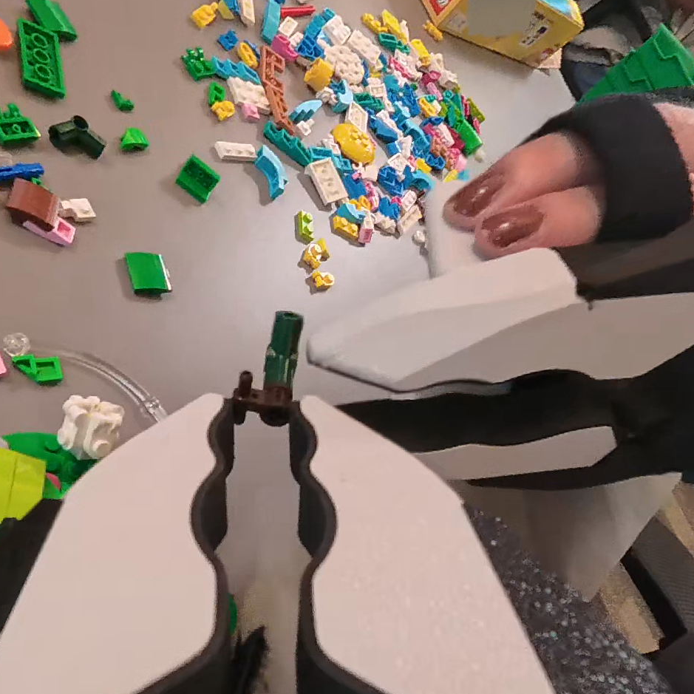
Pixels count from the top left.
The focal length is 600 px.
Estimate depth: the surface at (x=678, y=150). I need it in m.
around 0.153 m
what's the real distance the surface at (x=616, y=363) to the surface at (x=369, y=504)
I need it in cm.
around 8.4 cm
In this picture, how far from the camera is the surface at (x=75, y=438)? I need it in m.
around 0.159 m
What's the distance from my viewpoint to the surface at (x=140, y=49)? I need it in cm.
around 30.4 cm
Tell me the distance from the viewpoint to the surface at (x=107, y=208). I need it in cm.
around 24.1 cm
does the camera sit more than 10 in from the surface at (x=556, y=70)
yes
